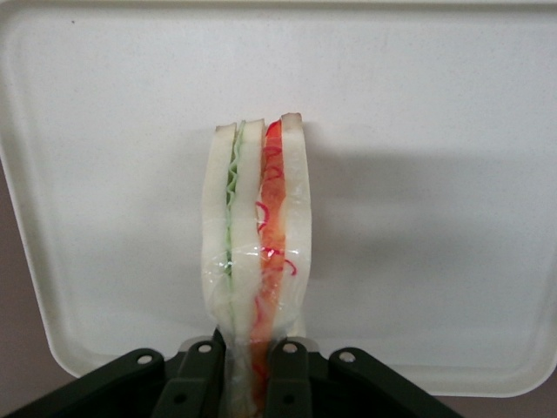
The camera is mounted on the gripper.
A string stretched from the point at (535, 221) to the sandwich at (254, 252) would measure one hundred ninety-eight millimetres.
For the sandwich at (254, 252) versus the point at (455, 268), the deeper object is the point at (455, 268).
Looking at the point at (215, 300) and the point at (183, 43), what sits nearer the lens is the point at (215, 300).
